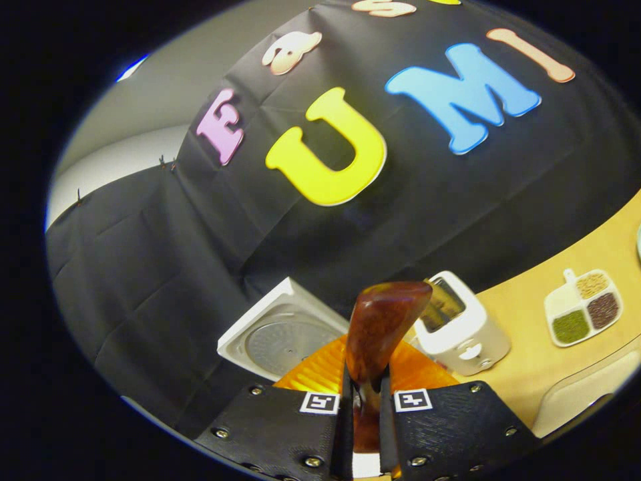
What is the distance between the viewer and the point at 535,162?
11.10 inches

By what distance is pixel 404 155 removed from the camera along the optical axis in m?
0.461

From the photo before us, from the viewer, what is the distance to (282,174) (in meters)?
0.647

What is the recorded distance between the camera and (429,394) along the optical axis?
0.179ft

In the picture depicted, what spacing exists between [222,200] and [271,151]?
34.5 cm

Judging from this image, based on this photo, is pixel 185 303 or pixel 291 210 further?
pixel 185 303

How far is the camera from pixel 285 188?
663mm

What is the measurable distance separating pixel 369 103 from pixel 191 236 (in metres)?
0.935

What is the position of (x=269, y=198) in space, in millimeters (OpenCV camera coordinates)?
(-177, -159, 710)

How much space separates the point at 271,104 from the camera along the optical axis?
0.562 m

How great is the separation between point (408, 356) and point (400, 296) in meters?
0.059

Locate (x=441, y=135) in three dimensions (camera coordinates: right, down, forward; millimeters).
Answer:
(269, -286, 393)

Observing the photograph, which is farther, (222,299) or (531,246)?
(222,299)

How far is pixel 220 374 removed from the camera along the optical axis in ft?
2.756

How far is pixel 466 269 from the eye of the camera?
19.49 inches

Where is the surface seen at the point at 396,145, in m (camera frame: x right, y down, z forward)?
(0.175, -0.268, 0.457)

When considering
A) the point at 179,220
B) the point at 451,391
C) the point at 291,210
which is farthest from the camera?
the point at 179,220

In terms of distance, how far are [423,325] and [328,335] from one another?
172 millimetres

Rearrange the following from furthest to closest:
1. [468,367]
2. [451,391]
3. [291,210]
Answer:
[291,210] → [468,367] → [451,391]

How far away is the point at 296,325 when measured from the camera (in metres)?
0.305

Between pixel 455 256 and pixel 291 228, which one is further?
pixel 291 228

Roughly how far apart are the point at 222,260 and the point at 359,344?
3.033 feet

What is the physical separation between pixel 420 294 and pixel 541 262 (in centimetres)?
63.9
